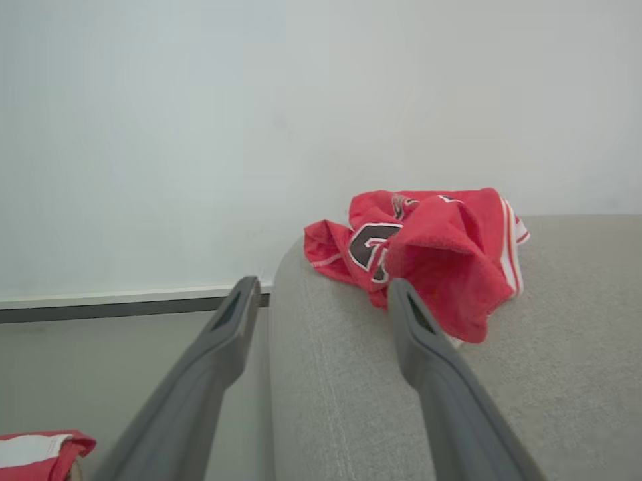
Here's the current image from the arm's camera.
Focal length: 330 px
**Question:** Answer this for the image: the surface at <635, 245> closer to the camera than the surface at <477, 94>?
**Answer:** yes

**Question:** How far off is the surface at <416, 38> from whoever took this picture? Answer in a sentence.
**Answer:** The depth at the surface at <416, 38> is 59.4 cm.

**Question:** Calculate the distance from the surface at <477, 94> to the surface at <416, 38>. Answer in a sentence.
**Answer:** The vector from the surface at <477, 94> to the surface at <416, 38> has a length of 16.7 cm.

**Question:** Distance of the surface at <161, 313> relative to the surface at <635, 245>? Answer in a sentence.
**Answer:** The straight-line distance between the surface at <635, 245> and the surface at <161, 313> is 88.1 cm.

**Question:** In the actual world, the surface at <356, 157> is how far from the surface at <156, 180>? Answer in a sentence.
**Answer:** The vector from the surface at <356, 157> to the surface at <156, 180> has a length of 39.1 cm.

